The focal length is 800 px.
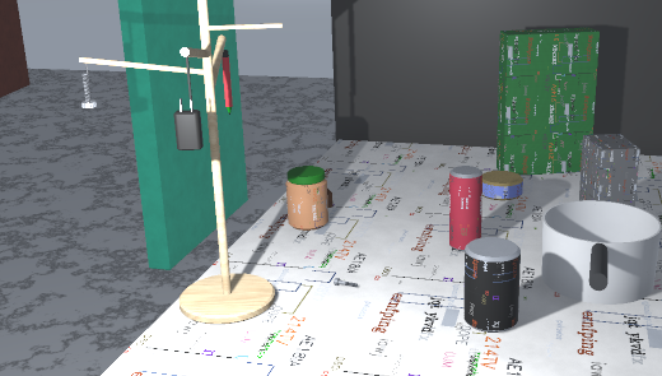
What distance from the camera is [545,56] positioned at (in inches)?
62.13

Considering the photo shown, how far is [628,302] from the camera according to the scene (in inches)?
44.37

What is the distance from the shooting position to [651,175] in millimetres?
1631

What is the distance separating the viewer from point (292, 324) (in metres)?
1.115

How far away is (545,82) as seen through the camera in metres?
1.596

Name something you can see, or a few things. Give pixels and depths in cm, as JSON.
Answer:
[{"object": "can", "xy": [492, 284], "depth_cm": 104.1}, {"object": "pot", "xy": [623, 258], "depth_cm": 109.9}]

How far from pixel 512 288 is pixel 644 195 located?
0.611 meters

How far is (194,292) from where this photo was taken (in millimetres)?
1189

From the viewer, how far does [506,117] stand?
1.616 metres

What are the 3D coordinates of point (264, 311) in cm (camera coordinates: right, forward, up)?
(-9.4, 114.8, -17.5)

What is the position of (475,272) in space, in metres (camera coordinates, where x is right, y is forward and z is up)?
(0.190, 1.047, -0.110)

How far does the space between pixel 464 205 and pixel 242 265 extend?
14.53 inches

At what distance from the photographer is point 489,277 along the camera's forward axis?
1038 mm
